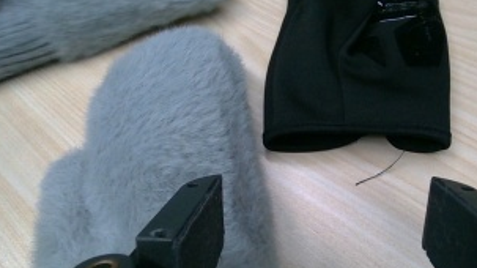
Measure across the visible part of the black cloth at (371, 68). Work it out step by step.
True size ≈ 9.7 cm
Endpoints: (268, 68), (447, 68)
Size in pixels = 447 - 268 = 179 px
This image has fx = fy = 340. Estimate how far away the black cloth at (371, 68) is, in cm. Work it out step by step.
Depth = focal length * true size / size in pixels = 340 * 9.7 / 179 = 18.4 cm
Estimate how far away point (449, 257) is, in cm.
8.5
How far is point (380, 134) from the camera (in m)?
0.179
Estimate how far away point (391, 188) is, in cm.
16.4
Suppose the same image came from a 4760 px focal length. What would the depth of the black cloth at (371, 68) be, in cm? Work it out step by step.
Depth = focal length * true size / size in pixels = 4760 * 9.7 / 179 = 257.9 cm
